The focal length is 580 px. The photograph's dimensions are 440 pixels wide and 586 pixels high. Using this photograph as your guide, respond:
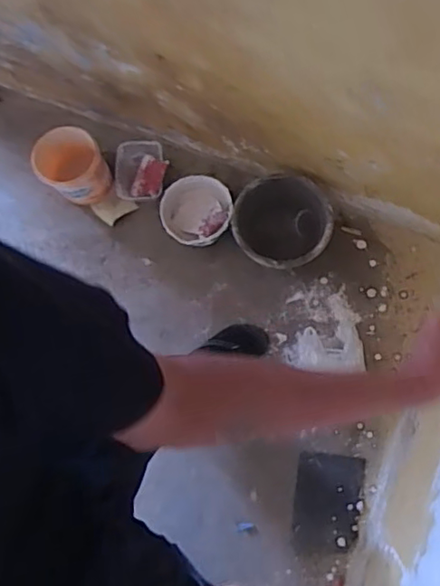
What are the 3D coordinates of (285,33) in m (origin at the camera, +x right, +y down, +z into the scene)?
(0.115, -0.440, 0.963)

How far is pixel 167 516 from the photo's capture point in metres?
1.443

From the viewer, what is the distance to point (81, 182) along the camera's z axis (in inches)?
61.25

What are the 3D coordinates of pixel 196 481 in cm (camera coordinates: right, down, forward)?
(-4.8, 46.7, 146.8)

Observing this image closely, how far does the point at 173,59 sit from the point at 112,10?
5.82 inches

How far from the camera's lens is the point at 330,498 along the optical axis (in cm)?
141.2

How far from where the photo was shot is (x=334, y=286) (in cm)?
152.8

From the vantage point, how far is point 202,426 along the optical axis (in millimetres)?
510

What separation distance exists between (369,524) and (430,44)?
105.5 centimetres

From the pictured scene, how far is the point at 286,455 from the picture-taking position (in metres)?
1.467

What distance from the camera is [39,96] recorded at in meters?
1.718

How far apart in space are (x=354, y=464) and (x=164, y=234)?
78.6cm

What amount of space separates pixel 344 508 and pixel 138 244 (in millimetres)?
874

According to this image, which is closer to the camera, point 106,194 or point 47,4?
point 47,4

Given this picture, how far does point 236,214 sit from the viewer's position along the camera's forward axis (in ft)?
4.830

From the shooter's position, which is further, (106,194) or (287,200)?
(106,194)

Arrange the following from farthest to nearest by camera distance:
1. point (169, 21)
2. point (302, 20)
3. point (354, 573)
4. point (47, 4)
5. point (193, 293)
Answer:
point (193, 293) → point (354, 573) → point (47, 4) → point (169, 21) → point (302, 20)

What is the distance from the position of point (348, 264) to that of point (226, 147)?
0.448 metres

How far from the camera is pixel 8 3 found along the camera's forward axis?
1.289m

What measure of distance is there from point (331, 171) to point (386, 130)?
0.290 metres

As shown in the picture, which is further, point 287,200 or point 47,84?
point 47,84

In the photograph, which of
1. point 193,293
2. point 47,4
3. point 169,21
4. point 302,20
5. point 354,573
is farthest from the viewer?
point 193,293

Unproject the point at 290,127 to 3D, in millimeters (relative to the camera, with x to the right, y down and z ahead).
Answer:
(165, -374, 1291)
